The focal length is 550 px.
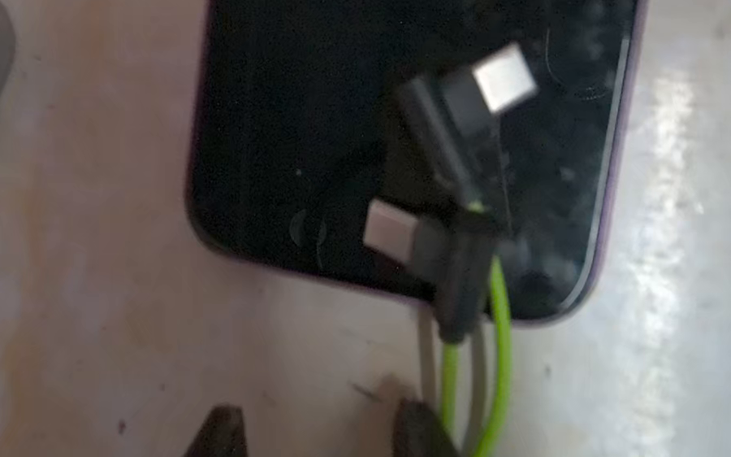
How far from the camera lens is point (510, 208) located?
9.3cm

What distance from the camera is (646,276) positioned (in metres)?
0.10

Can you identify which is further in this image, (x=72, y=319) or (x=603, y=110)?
(x=72, y=319)

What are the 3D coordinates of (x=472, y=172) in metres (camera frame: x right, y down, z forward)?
(0.016, -0.009, 0.087)

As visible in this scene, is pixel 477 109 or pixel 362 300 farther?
pixel 362 300

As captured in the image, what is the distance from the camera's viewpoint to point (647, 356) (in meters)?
0.10

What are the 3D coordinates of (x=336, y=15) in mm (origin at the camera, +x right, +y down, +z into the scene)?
(-5, -35, 91)

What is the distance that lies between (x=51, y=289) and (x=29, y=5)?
56 mm

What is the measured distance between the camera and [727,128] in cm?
9.3

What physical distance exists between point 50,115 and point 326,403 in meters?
0.08

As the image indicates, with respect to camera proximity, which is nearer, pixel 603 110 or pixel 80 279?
pixel 603 110

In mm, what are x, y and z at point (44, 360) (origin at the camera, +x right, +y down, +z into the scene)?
(-67, 25, 115)

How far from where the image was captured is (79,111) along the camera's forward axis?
105 mm

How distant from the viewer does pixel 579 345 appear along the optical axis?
10.2cm

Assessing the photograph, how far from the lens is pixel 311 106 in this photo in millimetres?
95

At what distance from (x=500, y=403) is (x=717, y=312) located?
38mm

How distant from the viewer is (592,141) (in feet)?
0.30

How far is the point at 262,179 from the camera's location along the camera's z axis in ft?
0.32

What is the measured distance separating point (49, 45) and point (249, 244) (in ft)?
0.19

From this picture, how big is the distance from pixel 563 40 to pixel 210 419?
8.0cm
